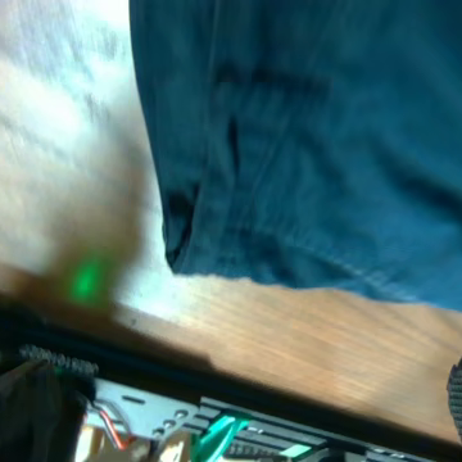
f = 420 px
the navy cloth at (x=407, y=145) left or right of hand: right
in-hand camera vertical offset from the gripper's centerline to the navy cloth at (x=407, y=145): up 3 centimetres
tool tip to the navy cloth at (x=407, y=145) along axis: 10 centimetres
